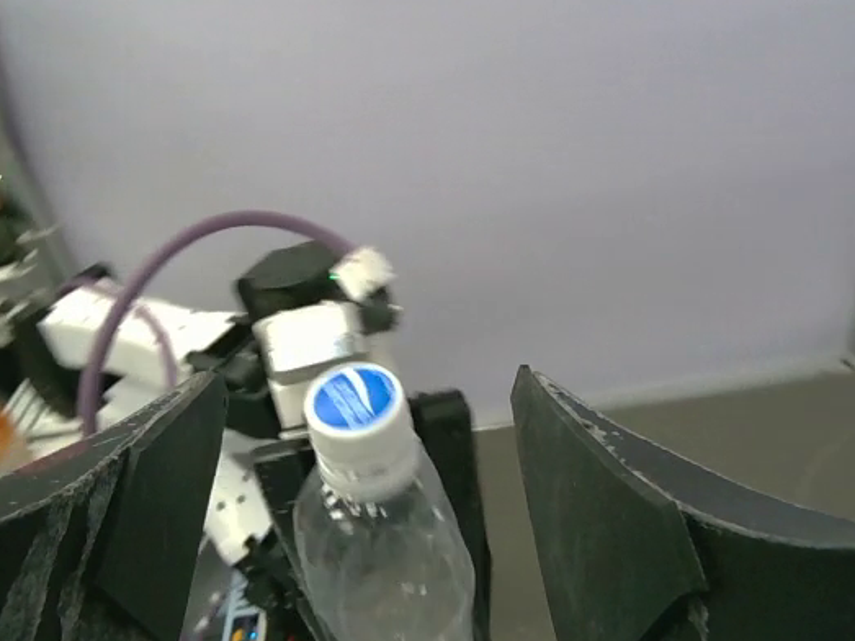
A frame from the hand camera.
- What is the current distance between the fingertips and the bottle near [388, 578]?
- 9.0 centimetres from the fingertips.
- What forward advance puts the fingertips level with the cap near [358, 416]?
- 1.0 centimetres ahead.
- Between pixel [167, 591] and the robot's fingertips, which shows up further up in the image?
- In the image, the robot's fingertips appear further up.
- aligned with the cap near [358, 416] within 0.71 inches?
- no
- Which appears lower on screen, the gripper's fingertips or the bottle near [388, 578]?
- In the image, the bottle near [388, 578] appears lower than the gripper's fingertips.
